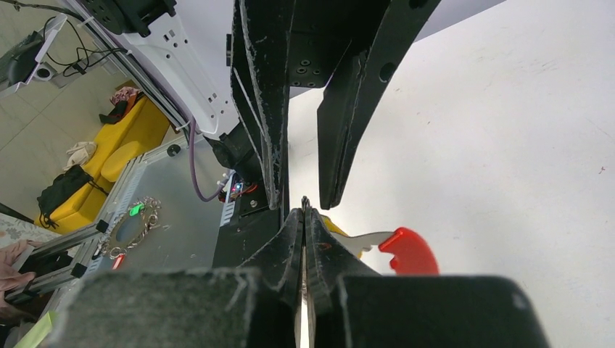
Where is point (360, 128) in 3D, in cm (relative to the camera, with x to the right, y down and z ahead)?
(2.6, -2.4, 15.6)

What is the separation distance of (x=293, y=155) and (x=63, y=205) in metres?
2.301

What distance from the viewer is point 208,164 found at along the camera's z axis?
2.573 ft

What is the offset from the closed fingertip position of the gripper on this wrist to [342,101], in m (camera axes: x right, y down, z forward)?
(0.019, -0.056, 0.007)

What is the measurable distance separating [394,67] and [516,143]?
39.2cm

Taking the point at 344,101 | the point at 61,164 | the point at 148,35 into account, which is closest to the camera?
the point at 344,101

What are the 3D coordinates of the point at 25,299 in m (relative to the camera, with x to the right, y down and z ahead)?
(-0.686, 0.299, 0.755)

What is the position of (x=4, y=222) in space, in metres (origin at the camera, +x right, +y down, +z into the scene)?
(-1.968, 0.300, 2.017)

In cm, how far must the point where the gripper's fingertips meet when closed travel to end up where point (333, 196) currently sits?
3.0

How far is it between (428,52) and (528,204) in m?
0.435

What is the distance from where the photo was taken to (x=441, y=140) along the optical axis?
0.505m

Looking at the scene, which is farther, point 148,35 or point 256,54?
point 148,35

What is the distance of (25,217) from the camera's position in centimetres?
226.2

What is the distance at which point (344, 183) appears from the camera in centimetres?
17.0

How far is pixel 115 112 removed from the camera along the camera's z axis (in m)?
3.032

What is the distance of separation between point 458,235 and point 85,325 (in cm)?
42.2

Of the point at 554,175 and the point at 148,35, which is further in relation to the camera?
the point at 148,35

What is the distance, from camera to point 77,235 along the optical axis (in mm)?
819

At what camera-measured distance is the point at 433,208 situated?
431 millimetres

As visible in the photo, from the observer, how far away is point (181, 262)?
0.589 m

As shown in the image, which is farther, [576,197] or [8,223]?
[8,223]

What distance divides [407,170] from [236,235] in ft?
1.048

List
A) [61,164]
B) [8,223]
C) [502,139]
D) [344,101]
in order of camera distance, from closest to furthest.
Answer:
[344,101], [502,139], [8,223], [61,164]

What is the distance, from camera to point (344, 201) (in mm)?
510

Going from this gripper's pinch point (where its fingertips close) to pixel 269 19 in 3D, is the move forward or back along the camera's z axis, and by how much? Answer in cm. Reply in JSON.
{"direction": "back", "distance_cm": 2.8}

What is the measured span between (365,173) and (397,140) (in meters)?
0.085

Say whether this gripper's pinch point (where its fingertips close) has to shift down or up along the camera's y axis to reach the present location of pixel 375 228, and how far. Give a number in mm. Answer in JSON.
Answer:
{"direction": "down", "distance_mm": 56}
